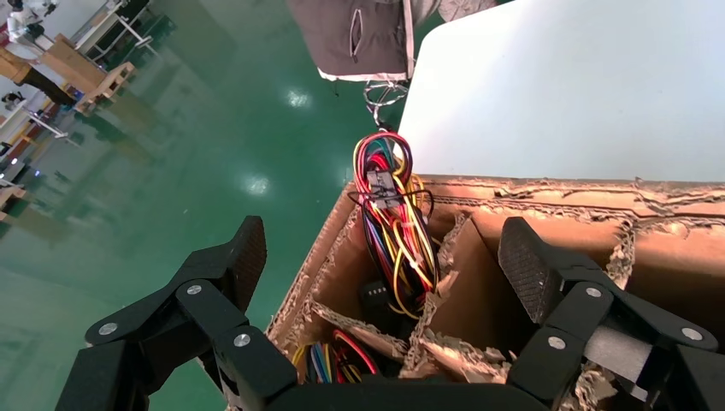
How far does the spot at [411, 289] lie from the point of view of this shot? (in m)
0.259 metres.
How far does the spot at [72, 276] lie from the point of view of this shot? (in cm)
278.0 centimetres.
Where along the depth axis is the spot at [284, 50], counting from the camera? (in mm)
2982 millimetres.
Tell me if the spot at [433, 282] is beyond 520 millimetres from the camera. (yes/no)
No.
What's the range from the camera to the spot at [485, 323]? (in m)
0.262 metres.
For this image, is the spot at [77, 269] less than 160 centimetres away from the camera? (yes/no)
No.
